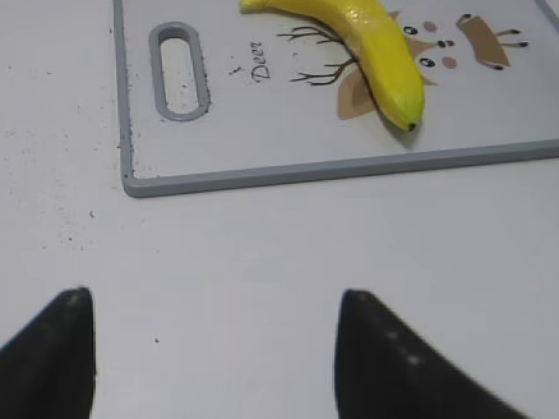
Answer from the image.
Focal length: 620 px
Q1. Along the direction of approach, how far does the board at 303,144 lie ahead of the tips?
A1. 31.0 cm.

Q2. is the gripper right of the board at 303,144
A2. No.

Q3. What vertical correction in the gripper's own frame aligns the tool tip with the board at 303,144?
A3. Down by 6.2 cm.

